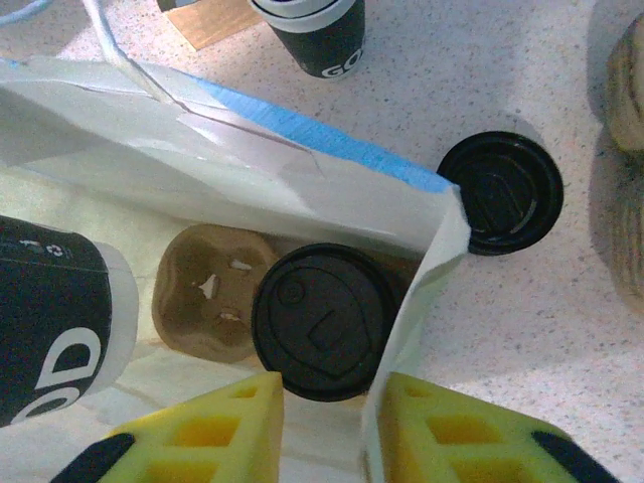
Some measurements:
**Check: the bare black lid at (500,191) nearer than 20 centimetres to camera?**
No

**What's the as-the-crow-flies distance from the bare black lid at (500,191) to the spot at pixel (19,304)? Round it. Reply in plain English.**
30 centimetres or so.

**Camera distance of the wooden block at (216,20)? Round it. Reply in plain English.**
About 36 centimetres.

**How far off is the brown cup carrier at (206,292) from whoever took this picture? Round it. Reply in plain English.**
About 32 centimetres.

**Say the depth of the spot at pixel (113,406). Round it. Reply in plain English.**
It's about 22 centimetres away.

